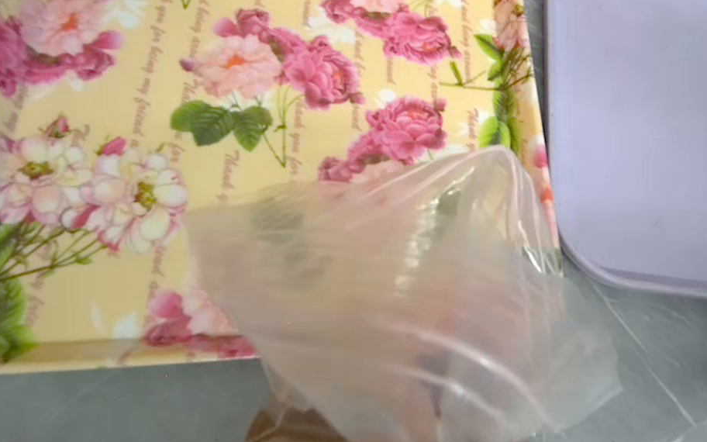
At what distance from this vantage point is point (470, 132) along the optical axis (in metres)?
0.23

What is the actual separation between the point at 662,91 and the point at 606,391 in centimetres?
15.0

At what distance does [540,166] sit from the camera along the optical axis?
20.9 cm

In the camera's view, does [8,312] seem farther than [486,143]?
No

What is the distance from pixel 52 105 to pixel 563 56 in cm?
21.7

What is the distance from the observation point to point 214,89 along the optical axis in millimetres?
232

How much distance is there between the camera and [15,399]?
0.20 metres

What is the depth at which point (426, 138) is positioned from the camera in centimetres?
22.5

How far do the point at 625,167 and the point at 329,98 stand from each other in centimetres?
13.8

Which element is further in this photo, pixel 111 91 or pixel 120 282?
pixel 111 91

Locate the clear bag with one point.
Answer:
[405,302]

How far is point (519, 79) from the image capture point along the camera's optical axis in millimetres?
228

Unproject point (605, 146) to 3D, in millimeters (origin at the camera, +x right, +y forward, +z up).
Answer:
(119, 226, 33)

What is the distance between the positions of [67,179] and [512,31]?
189 millimetres

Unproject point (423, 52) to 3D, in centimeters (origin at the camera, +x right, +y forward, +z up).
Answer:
(3.4, 24.1, 7.4)

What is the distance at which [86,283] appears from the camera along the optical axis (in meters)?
0.21

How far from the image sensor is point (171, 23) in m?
0.24

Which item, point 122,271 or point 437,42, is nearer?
point 122,271
